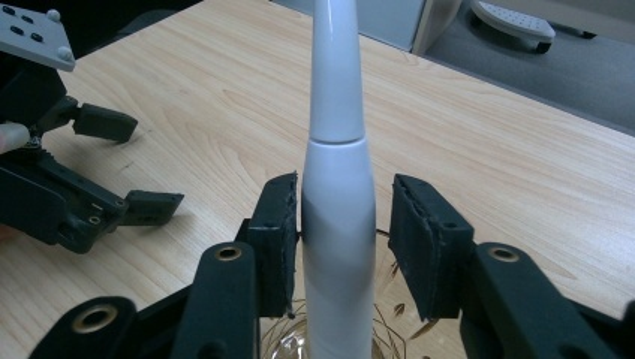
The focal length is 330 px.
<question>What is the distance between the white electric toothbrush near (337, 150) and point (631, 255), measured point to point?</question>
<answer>In the real scene, the white electric toothbrush near (337, 150) and point (631, 255) are separated by 26.9 centimetres, point to point.</answer>
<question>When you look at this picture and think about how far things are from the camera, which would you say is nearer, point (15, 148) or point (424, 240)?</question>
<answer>Point (15, 148) and point (424, 240) differ in depth, and the closer of them is point (424, 240).</answer>
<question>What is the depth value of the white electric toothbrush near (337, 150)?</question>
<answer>The image puts the white electric toothbrush near (337, 150) at a depth of 8.4 centimetres.</answer>
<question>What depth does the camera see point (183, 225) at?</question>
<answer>Relative to the camera, point (183, 225) sits at a depth of 23.0 centimetres.</answer>
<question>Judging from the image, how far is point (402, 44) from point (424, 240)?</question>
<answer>In the real scene, point (402, 44) and point (424, 240) are separated by 140.6 centimetres, point to point.</answer>
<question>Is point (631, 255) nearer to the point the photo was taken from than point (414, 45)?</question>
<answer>Yes</answer>
